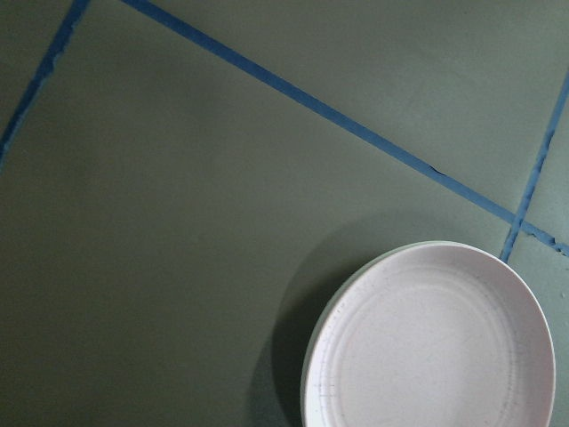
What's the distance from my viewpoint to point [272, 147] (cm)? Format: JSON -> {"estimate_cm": 32.7}
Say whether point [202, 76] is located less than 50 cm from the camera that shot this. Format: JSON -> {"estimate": true}
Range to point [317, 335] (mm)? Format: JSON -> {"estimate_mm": 296}
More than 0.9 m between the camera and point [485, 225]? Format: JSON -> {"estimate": false}
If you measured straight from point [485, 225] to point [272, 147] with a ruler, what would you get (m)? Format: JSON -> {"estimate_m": 0.212}
